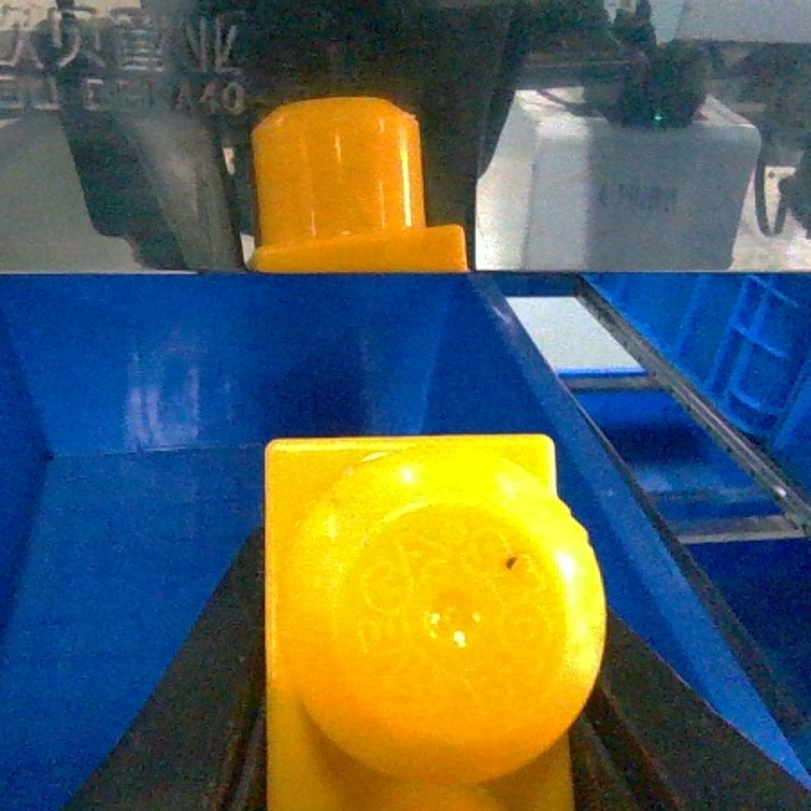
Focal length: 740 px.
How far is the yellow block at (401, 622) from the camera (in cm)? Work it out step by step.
Physical span ~ 3.1 cm
Endpoints: (265, 622), (606, 622)
Span in the image = 606 - 265 = 341 px
Distance from the camera = focal length * physical span / span in the image = 740 * 3.1 / 341 = 6.7 cm
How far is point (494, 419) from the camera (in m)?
0.452
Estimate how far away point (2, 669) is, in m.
0.445
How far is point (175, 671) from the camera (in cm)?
6.7
